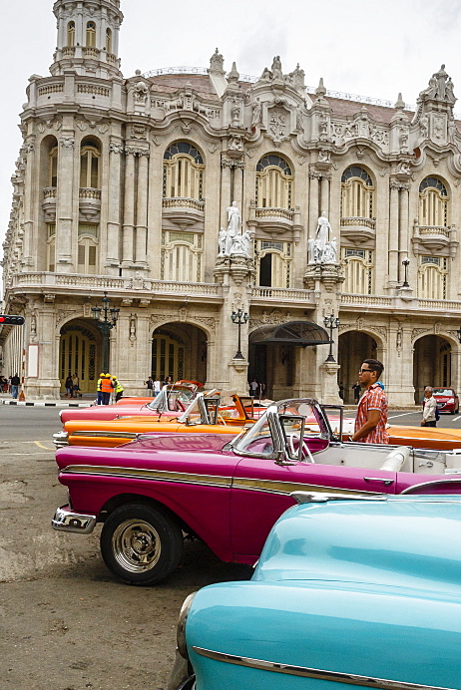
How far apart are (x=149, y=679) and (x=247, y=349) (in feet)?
117

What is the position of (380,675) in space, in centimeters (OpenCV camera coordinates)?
(46, 101, 198)

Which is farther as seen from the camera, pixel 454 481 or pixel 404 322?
pixel 404 322

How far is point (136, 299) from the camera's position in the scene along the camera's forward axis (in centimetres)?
3736

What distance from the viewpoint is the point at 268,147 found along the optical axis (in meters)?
42.5

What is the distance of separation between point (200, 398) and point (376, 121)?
41.3 meters

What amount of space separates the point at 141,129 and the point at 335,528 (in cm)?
3989

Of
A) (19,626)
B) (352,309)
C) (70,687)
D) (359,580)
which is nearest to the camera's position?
(359,580)

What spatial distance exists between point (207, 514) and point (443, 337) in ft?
137

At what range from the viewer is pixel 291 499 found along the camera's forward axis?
4.89m

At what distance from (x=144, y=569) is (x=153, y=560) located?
0.12 meters

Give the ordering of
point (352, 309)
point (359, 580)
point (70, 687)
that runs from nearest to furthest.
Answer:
1. point (359, 580)
2. point (70, 687)
3. point (352, 309)

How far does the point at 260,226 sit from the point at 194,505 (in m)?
37.8

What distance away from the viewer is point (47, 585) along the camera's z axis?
17.8ft

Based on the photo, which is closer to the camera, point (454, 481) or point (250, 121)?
point (454, 481)

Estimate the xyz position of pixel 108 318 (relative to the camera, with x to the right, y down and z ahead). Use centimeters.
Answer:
(-667, -144, 3683)

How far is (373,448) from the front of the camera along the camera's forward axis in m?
5.79

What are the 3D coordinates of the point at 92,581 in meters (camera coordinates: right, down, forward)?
(-1.15, 1.98, 5.55)

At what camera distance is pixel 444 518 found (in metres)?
2.79

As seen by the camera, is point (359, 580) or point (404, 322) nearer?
point (359, 580)

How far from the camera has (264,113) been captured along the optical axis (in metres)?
42.6

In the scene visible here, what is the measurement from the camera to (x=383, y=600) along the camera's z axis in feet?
7.03

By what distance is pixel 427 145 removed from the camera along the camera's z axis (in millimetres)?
44885
